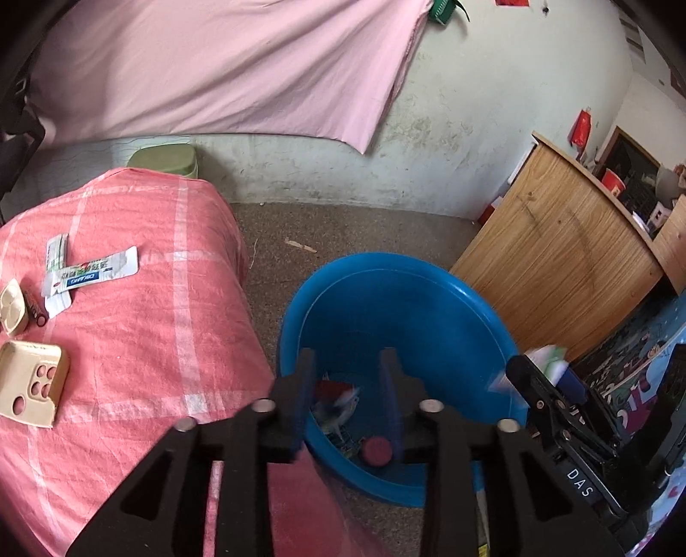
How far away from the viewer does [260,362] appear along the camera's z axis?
151 millimetres

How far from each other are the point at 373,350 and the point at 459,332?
14.1 centimetres

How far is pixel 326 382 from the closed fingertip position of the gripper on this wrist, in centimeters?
31.0

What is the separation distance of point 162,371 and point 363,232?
112.6 cm

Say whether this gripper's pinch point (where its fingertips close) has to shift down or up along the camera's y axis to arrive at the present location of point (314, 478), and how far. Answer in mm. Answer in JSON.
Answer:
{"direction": "down", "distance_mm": 67}

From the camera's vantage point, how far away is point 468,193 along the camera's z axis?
154.4 cm

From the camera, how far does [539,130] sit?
123.2cm

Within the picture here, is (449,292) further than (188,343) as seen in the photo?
Yes

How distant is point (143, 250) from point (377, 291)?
251 mm

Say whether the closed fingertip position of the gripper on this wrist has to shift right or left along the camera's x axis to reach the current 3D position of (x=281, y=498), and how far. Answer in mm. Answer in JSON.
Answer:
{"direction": "left", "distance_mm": 28}

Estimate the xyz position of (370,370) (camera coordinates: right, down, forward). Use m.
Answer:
(0.045, 0.142, 0.445)

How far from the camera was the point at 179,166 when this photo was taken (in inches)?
22.84

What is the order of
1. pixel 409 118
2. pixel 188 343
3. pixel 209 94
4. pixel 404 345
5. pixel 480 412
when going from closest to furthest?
pixel 188 343 < pixel 480 412 < pixel 404 345 < pixel 209 94 < pixel 409 118

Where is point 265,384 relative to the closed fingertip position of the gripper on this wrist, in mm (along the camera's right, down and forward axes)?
(-45, 19, 8)

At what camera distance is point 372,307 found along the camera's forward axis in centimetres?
33.0

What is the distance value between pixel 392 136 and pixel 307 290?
1084 millimetres

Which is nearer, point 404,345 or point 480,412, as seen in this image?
point 480,412

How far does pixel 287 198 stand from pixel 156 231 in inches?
40.22

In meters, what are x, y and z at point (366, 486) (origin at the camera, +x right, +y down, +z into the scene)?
(0.015, 0.134, 0.143)

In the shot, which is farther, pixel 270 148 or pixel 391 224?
pixel 391 224

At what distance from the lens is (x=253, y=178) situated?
0.959m

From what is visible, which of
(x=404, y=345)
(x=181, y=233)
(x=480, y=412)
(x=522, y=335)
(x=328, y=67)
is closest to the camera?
(x=181, y=233)

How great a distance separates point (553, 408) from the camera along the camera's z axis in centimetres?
9.8

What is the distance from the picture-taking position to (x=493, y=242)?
55.9cm

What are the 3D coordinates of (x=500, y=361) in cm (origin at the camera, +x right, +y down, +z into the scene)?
(18.5, 8.6, 26.6)

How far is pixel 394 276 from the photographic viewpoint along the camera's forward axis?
1.025ft

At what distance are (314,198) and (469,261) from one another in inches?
31.00
